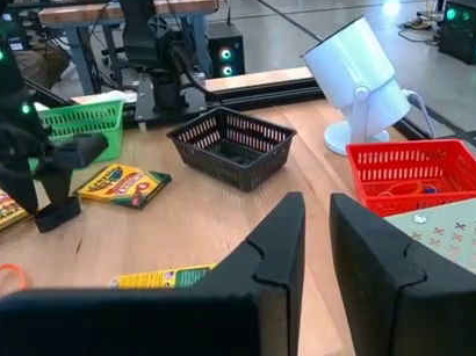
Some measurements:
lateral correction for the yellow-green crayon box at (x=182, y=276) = left
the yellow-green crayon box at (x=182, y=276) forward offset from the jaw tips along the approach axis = 20.5 centimetres
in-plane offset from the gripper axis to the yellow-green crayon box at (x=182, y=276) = 11.2 centimetres to the left / 19.5 centimetres down
